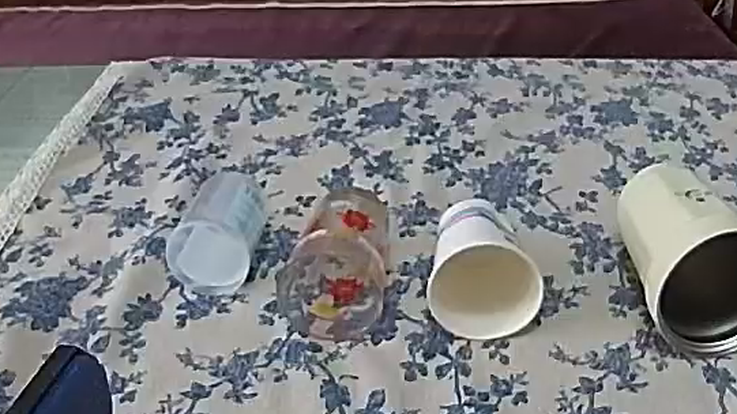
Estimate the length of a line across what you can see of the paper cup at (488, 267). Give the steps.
Real span ≈ 6.8 cm
Edge pixels: (430, 309), (520, 245)
Span in the image = sqrt((520 - 430)^2 + (309 - 245)^2) = 110 px
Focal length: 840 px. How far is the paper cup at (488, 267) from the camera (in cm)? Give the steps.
Distance = focal length * real span / span in the image = 840 * 6.8 / 110 = 51.9 cm
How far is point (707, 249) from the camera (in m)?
0.517
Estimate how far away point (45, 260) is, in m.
0.575
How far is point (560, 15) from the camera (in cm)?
142.7
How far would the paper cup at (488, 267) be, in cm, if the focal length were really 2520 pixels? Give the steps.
Distance = focal length * real span / span in the image = 2520 * 6.8 / 110 = 155.8 cm
